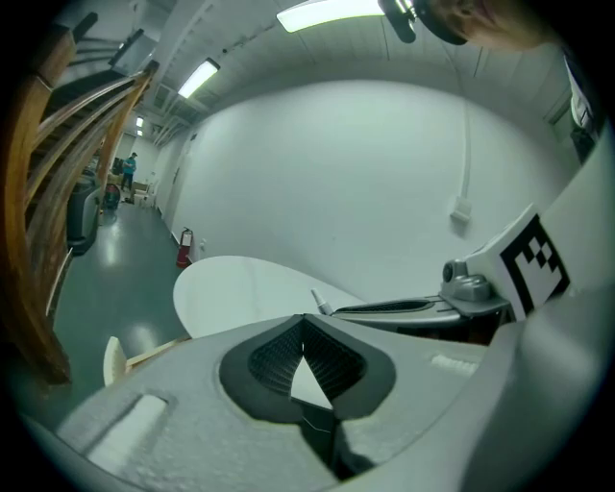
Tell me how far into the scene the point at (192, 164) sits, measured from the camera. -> 1.691 m.
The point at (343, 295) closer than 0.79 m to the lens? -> Yep.
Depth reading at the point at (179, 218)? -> 1.708 m.
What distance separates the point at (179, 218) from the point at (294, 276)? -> 2.185 m.
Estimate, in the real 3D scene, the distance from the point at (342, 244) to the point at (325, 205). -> 0.231 m.
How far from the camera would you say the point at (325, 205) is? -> 0.757 m.
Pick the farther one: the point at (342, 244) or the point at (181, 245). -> The point at (181, 245).
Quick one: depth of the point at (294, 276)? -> 0.617 m.
